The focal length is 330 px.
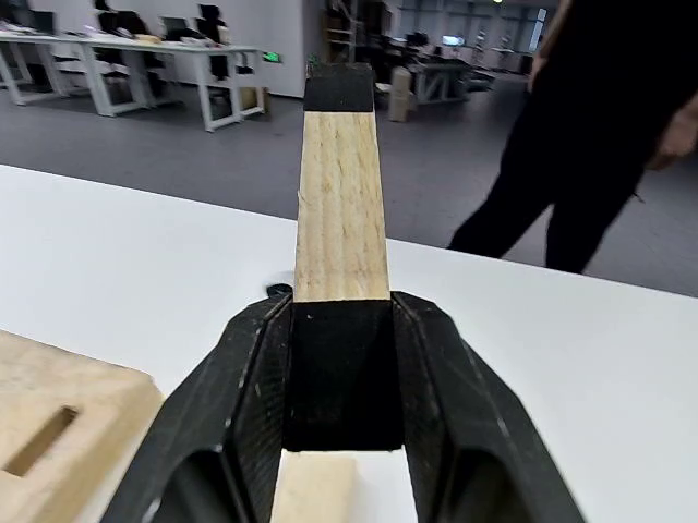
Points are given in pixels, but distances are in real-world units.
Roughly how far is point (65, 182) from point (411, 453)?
0.605 metres

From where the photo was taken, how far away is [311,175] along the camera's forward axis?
0.119 m

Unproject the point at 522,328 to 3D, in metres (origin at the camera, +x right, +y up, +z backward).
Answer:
(0.161, -0.041, -0.299)

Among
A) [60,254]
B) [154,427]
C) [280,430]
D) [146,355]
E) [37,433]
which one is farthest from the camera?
[60,254]

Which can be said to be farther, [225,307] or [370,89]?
[225,307]

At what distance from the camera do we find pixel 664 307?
1.109 feet

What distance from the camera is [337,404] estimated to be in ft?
0.281

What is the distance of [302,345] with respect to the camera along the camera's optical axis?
0.091 meters

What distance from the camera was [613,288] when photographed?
359 millimetres

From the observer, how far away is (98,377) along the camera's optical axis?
19.7 centimetres

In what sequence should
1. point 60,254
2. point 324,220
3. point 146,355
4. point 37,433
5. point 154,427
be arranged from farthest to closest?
point 60,254
point 146,355
point 37,433
point 324,220
point 154,427

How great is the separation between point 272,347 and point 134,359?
0.221 meters

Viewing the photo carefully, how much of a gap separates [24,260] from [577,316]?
0.545m

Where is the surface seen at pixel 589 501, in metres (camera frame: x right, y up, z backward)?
(0.139, -0.125, -0.187)

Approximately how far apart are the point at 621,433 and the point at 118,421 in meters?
0.313

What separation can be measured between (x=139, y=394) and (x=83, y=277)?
18.9cm

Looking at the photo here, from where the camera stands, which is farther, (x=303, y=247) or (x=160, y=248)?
(x=160, y=248)

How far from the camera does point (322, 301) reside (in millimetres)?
96

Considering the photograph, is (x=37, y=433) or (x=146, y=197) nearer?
(x=37, y=433)

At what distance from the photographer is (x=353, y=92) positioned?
0.444 ft

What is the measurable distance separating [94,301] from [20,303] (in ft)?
0.194

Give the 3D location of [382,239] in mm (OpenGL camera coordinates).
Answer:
(12, 14, -106)

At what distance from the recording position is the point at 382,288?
0.319 ft
